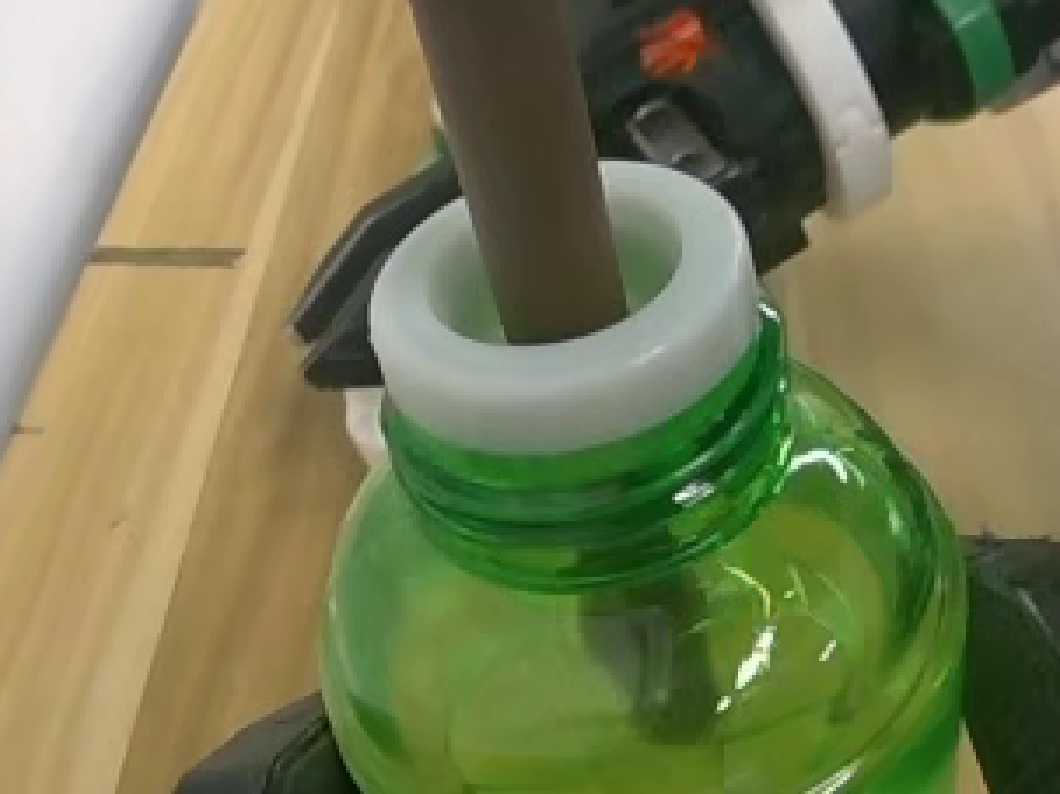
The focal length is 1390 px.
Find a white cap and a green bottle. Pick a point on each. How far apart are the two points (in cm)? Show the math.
White cap: pixel (481, 393), depth ≈ 7.0 cm
Green bottle: pixel (645, 620), depth ≈ 7.8 cm
Offset in the image plane ≈ 1.5 cm
Depth offset = 7.8 − 7.0 = 0.8 cm
Straight-line distance = √(offset in the image plane² + depth offset²) = √(1.5² + 0.8²) = 1.7 cm
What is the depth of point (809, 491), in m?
0.08
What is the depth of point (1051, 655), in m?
0.08
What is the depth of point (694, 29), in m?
0.25
